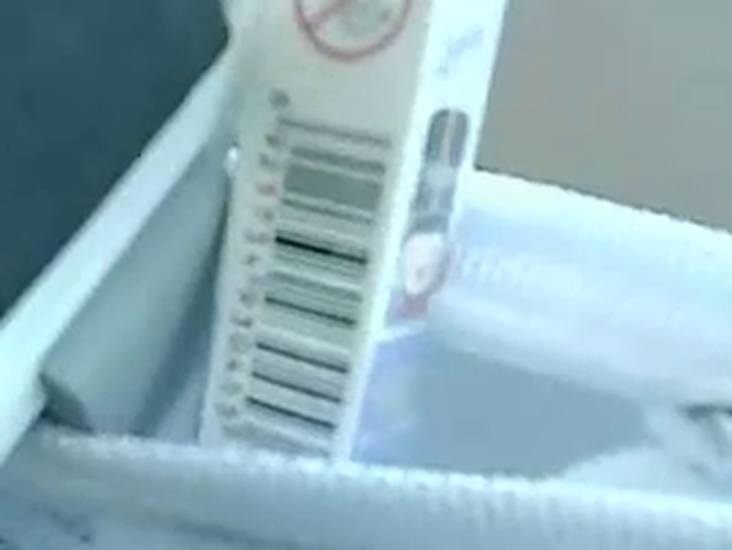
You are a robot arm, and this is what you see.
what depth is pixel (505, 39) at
Approx. 23.6 in.
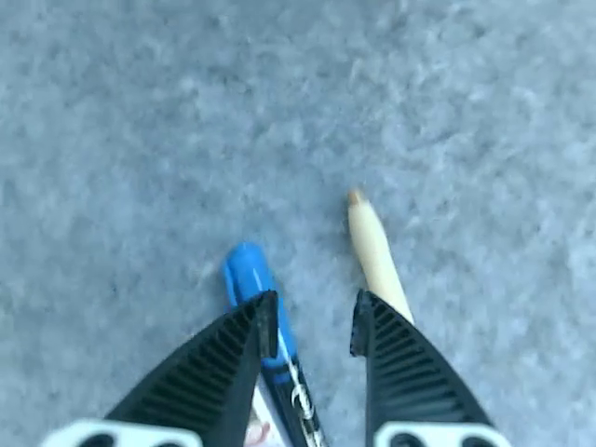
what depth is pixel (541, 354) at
Approx. 5.9 in.
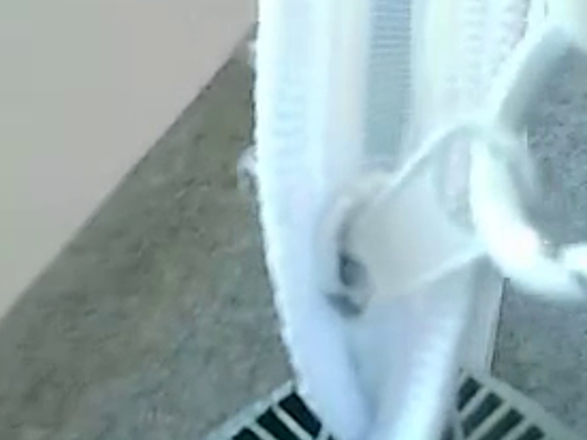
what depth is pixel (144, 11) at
Approx. 21.4 in.
